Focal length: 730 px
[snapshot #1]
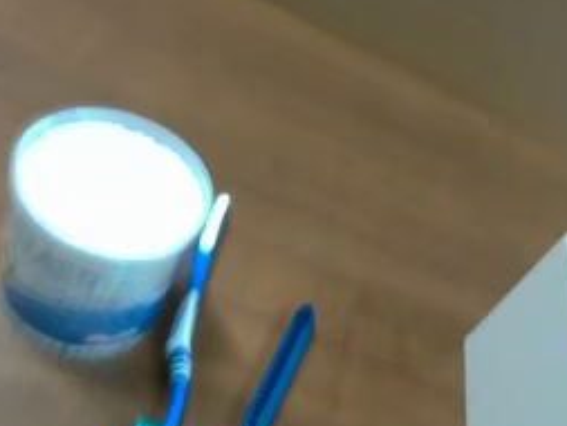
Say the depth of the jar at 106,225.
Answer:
Close to 294 mm.
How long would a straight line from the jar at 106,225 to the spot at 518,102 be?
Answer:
That's roughly 458 mm.
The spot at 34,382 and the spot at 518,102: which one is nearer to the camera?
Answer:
It's the spot at 34,382.
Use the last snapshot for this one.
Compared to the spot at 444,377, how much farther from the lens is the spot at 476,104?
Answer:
The spot at 476,104 sits 242 mm further back.
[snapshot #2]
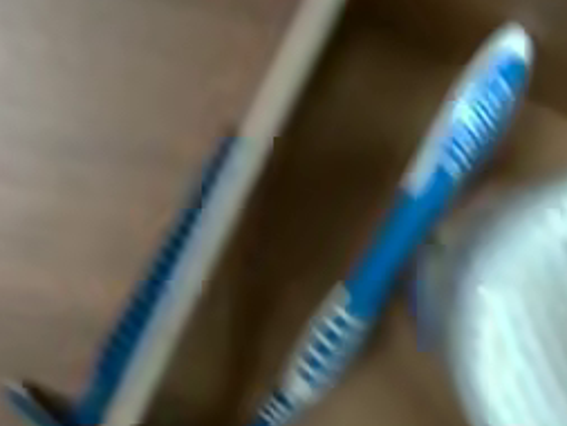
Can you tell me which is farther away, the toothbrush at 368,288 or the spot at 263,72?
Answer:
That would be the spot at 263,72.
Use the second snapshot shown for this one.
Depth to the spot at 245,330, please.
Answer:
Roughly 237 mm from the viewpoint.
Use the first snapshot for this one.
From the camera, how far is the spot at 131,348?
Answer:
Approximately 346 mm.
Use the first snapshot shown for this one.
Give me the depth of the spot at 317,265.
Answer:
That's 430 mm.
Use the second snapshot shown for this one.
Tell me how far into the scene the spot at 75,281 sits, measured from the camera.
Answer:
It's roughly 236 mm from the lens.
